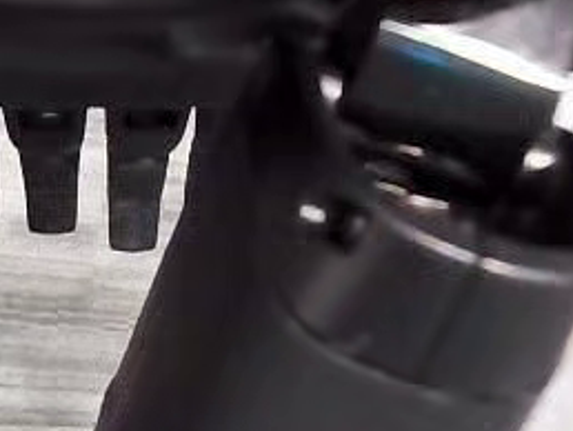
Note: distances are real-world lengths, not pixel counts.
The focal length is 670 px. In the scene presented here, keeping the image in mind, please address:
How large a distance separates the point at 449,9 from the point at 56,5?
1.27 inches

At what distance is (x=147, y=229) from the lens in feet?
0.55

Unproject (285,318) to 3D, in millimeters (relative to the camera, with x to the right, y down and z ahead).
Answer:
(0, 8, 55)

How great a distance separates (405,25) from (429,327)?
2.3 centimetres

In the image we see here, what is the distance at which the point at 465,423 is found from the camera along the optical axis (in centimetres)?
5.7

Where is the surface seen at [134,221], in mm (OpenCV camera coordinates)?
(-37, 2, 162)

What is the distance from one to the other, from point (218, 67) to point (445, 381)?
0.04 metres

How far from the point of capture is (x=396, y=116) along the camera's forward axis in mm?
59

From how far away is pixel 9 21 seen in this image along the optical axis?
5.8 cm

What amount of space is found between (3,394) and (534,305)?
62.7 cm

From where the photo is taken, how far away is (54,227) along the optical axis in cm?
17.0

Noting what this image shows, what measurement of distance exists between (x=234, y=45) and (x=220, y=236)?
1.8 cm

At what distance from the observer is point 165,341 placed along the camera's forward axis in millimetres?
65

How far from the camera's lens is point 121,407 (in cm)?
6.9

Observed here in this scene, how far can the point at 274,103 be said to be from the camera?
62 millimetres

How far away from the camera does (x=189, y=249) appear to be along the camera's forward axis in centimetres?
6.6

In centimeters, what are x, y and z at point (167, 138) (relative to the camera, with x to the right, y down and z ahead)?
(-2.2, -1.4, 12.5)

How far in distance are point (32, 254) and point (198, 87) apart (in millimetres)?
567
